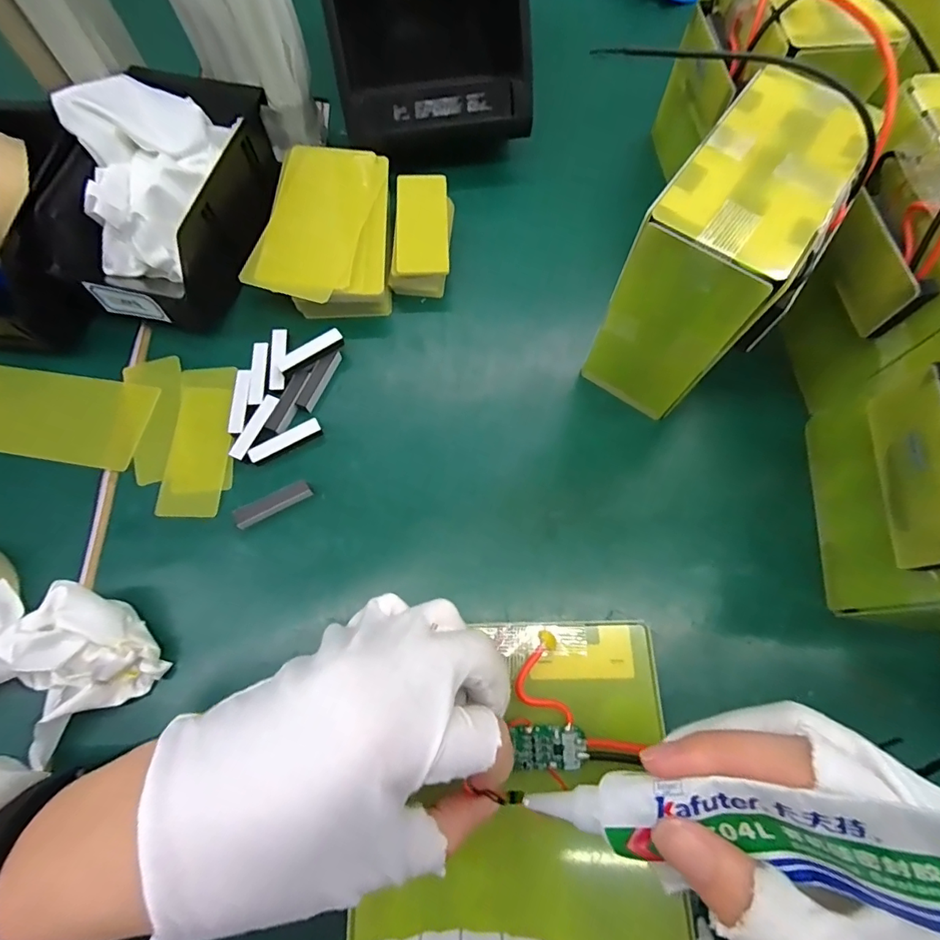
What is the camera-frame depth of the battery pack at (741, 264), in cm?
30.7
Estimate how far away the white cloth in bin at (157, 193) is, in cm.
35.7
